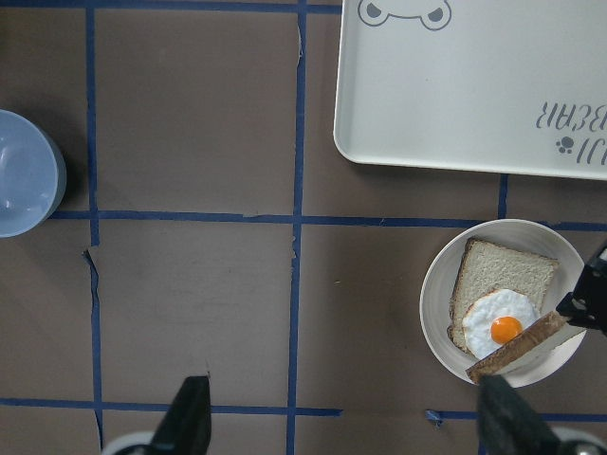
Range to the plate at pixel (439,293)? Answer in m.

0.517 m

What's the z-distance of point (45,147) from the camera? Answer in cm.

49.4 cm

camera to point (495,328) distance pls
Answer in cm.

49.9 cm

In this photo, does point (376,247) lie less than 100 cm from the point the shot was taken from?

Yes

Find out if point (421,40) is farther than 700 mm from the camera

No

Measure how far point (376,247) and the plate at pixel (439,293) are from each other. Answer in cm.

9.1 cm

